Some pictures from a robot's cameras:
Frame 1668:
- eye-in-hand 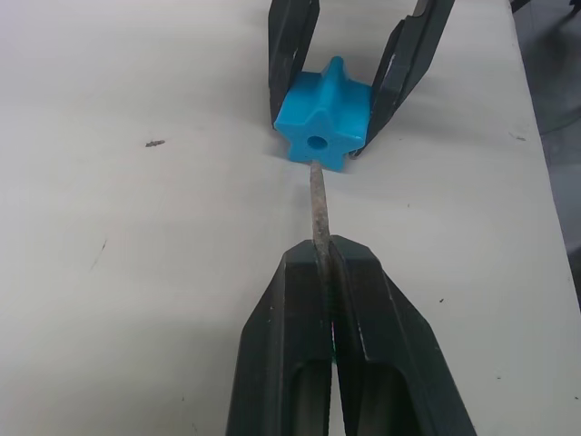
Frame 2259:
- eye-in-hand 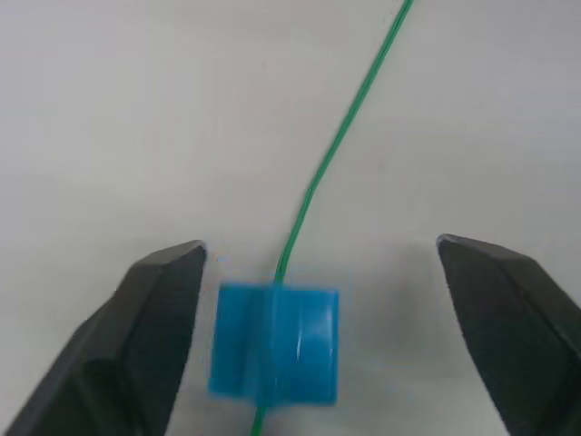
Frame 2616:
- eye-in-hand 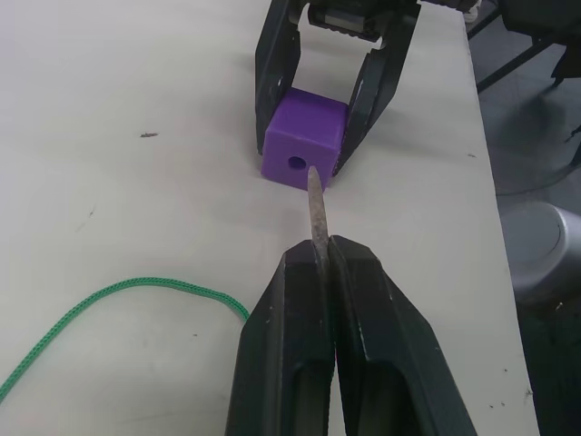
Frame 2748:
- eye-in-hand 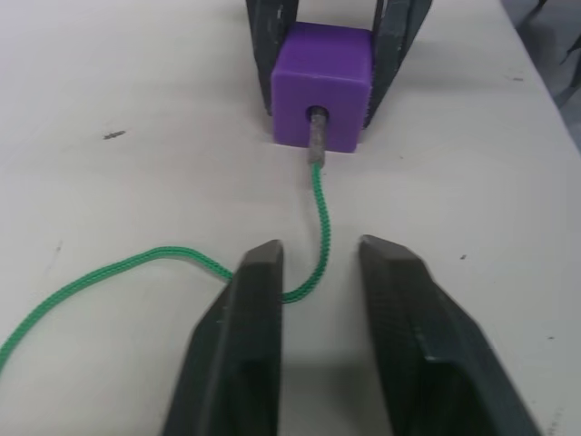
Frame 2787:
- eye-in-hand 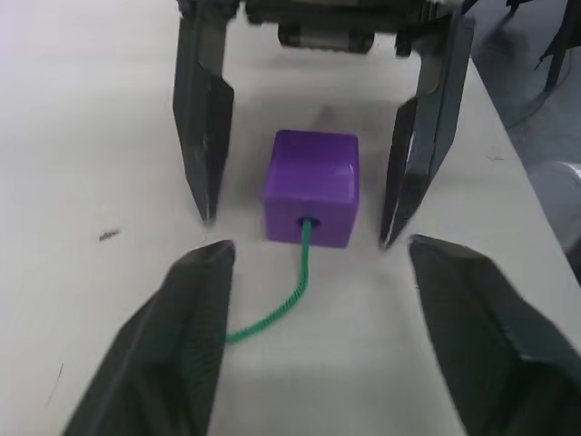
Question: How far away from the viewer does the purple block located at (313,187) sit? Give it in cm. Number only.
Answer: 10.8

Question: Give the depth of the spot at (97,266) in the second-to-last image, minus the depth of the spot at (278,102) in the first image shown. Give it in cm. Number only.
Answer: -3.4

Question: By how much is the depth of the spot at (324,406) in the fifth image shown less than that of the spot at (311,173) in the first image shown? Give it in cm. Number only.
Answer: 4.3

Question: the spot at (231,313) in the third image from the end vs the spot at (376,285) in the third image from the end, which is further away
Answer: spot at (231,313) in the third image from the end

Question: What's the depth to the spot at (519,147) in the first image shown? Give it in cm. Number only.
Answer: 15.7

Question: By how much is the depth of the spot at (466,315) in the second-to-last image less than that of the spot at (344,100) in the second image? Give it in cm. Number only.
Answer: 6.8

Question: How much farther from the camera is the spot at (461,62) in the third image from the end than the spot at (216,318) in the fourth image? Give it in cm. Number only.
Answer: 18.0

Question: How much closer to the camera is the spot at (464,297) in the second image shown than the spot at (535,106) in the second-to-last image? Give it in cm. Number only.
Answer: 5.6

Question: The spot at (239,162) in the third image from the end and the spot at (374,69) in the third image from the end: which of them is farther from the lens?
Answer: spot at (239,162) in the third image from the end

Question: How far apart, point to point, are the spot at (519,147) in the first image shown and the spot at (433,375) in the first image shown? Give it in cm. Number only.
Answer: 13.8

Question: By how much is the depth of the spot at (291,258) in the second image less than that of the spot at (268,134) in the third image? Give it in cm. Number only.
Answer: 3.0

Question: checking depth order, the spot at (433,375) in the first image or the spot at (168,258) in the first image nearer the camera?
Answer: spot at (433,375) in the first image

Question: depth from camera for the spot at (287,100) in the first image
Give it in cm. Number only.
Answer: 13.2

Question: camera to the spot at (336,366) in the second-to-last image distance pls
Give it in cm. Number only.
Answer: 8.5

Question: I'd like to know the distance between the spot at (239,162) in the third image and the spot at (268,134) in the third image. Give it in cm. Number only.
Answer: 2.9

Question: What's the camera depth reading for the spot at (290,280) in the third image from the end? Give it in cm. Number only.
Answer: 7.2

